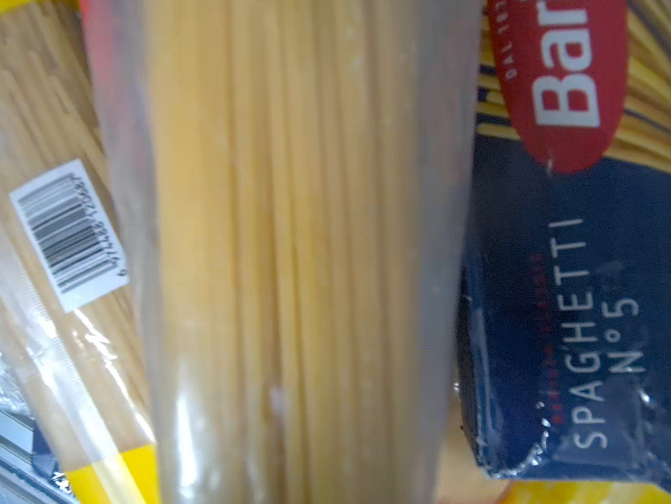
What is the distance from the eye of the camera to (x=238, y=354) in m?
0.061

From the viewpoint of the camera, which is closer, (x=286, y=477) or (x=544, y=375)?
(x=286, y=477)

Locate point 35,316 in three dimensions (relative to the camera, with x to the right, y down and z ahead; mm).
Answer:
(-94, 19, 103)

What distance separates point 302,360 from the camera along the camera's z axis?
0.064 meters

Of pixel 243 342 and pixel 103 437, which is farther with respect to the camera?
pixel 103 437

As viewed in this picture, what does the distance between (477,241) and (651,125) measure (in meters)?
0.053

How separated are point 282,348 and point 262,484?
2.3cm

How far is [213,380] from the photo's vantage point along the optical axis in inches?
2.39

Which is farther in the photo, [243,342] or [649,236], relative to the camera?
[649,236]

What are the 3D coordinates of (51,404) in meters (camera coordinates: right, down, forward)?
(-0.094, 0.047, 0.109)

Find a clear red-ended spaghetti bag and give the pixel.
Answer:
(292, 207)

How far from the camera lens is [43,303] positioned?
10.2cm

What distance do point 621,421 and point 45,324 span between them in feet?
0.587

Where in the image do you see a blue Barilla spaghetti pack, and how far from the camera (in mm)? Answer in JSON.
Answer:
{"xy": [585, 288], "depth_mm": 110}

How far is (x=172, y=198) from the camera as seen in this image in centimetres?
6.0

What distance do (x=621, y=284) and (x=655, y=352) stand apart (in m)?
0.021

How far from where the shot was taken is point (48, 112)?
0.322 feet

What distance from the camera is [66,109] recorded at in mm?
100

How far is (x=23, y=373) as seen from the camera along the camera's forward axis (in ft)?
0.356
